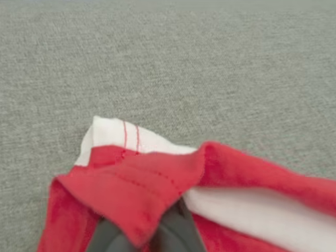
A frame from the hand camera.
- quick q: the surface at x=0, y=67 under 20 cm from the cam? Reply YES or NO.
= YES.
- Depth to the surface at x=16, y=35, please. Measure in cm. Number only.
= 15.2
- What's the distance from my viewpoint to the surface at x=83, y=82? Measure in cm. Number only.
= 14.2
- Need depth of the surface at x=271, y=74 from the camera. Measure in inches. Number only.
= 7.1
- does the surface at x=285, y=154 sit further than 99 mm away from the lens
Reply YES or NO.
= YES.
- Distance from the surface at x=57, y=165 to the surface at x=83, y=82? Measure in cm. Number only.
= 4.5
